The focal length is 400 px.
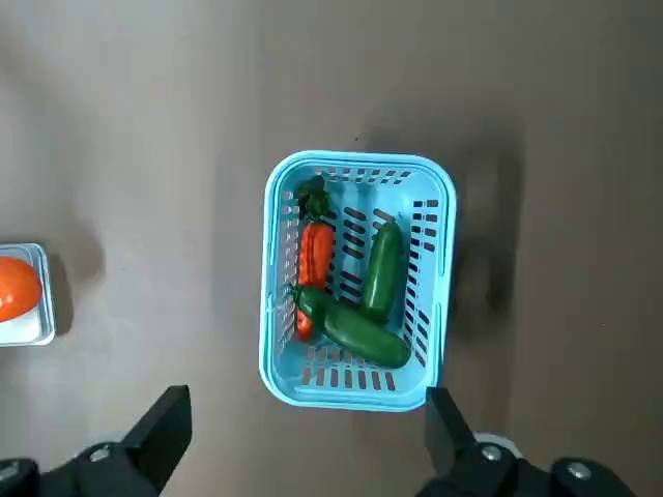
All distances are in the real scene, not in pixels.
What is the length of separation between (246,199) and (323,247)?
136 mm

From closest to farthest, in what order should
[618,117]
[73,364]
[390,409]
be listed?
[390,409] < [618,117] < [73,364]

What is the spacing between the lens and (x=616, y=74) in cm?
54.1

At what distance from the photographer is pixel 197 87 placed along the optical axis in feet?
1.82

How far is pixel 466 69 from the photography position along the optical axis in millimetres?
544

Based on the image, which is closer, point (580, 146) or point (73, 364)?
point (580, 146)

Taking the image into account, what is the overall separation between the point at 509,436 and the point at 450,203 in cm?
40.4

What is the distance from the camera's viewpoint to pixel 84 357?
60.0 cm

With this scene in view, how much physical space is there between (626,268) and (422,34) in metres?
0.44

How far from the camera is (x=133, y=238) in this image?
0.58 meters

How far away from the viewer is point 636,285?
57.2cm

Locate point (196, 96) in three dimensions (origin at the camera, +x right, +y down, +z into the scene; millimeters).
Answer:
(-190, -214, 555)

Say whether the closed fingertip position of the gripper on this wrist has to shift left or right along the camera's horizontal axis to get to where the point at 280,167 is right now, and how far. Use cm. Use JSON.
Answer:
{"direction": "left", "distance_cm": 4.5}

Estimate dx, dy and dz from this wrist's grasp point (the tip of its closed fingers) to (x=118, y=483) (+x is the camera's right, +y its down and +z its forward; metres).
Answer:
(-0.036, -0.006, -0.072)

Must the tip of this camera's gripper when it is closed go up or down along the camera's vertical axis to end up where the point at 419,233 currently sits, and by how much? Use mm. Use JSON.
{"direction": "up", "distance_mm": 76}

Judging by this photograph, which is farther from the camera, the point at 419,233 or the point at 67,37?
the point at 67,37

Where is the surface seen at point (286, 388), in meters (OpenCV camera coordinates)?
(-0.051, 0.153, 0.441)

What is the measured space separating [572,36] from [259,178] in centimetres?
46.7

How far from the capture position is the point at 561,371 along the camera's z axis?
1.927 feet

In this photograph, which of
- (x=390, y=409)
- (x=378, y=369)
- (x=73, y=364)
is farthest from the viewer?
(x=73, y=364)

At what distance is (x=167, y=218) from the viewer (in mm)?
575

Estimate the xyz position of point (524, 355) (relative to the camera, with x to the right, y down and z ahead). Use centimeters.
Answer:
(28.2, 15.5, 58.6)

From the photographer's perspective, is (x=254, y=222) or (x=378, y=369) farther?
(x=254, y=222)

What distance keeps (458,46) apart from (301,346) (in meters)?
0.46

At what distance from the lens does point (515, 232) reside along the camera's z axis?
56.7 cm

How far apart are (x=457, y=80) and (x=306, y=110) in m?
0.21

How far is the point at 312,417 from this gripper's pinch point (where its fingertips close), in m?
0.49
